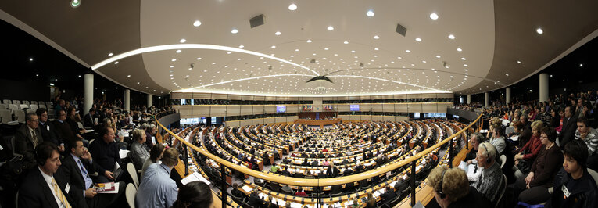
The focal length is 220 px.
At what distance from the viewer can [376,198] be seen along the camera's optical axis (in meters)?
5.69

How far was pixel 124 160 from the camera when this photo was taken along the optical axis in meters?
3.73

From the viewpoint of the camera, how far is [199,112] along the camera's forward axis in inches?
1053

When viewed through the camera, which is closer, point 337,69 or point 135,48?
point 135,48

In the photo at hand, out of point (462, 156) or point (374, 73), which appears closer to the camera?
point (462, 156)

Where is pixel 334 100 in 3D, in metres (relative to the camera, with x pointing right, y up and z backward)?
(6.88, 0.67, -41.22)

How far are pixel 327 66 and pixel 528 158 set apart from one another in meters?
13.2

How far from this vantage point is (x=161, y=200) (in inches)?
80.7

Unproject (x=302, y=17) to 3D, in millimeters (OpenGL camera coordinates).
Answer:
(94, 2594, -6465)

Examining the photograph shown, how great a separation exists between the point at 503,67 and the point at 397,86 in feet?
53.4

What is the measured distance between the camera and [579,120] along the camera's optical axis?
10.4 ft

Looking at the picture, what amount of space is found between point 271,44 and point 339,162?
7.12 meters

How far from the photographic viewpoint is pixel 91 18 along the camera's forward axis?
4.41 meters

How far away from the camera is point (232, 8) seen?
5.34 m

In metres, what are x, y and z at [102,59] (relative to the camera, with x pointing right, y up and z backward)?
(-6.72, 1.54, -7.37)

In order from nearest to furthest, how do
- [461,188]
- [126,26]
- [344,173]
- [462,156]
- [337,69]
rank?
[461,188] < [462,156] < [126,26] < [344,173] < [337,69]

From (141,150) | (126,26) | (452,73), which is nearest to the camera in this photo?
(141,150)

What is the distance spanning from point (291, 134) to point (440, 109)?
22201 millimetres

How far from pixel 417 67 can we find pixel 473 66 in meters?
2.81

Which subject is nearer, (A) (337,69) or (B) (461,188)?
(B) (461,188)

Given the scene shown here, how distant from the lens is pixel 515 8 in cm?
455

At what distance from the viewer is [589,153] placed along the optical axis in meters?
2.89

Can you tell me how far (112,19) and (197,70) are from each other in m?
8.58
